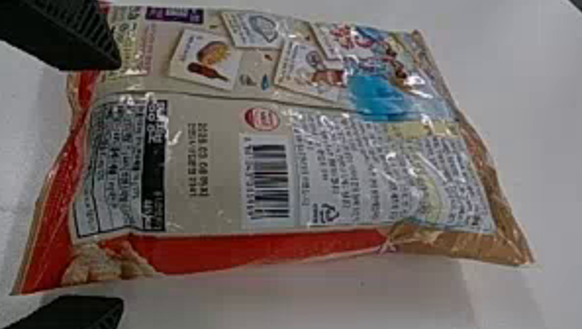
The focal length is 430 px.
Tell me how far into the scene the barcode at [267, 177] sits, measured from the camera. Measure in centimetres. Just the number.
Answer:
17.2
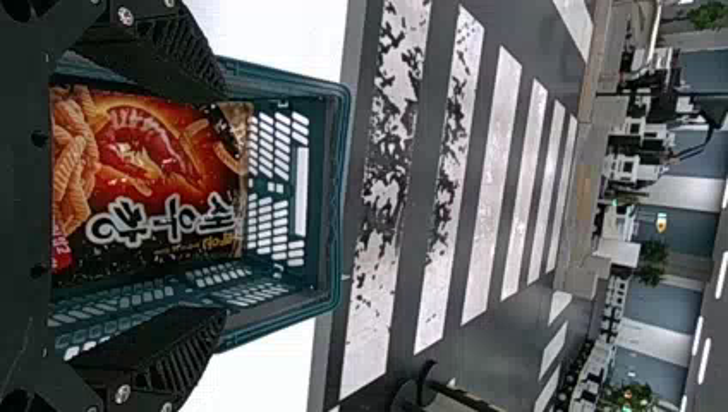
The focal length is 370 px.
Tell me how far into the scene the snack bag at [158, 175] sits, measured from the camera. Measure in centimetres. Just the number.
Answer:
33.7
